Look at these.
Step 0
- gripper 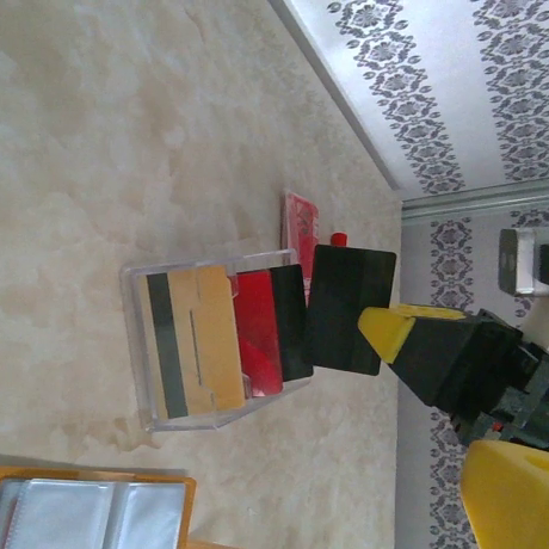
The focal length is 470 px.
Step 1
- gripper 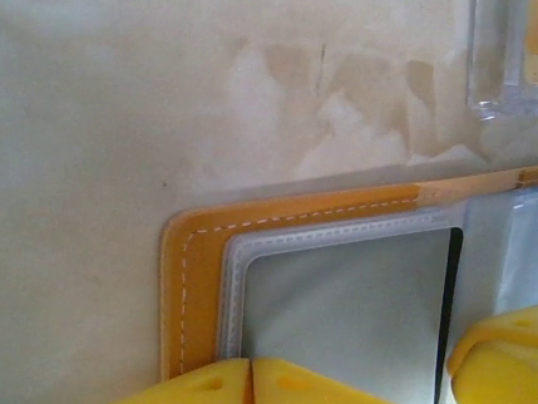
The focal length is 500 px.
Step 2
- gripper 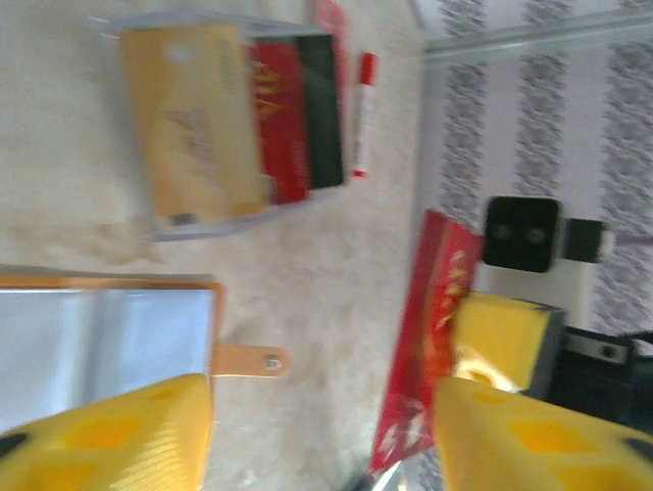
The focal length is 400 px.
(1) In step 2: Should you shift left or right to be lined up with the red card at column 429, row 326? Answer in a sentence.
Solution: Horizontally, the red card at column 429, row 326 is offset from the gripper to the right.
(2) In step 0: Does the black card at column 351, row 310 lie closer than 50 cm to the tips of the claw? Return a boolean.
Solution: true
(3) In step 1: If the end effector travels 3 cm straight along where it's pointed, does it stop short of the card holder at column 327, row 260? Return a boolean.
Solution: false
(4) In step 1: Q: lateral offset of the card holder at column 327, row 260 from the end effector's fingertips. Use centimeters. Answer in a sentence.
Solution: The left/right displacement of the card holder at column 327, row 260 relative to the tool tip is 1.6 cm to the right.
